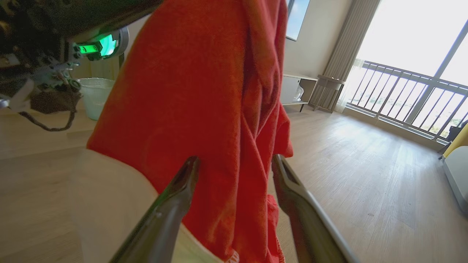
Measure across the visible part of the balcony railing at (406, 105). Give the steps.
True size ≈ 79.4 cm
Opposite edges: (401, 125), (415, 72)
Apparent size = √((415 − 401)² + (125 − 72)²) = 55 px
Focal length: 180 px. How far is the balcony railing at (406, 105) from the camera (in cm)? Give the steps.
Distance from the camera = focal length × true size ÷ apparent size = 180 × 79.4 ÷ 55 = 259.9 cm
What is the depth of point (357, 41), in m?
2.767
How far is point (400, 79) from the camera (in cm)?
270.1
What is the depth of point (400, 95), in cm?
273.0
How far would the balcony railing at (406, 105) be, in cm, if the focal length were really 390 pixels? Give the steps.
Distance from the camera = focal length × true size ÷ apparent size = 390 × 79.4 ÷ 55 = 563.0 cm
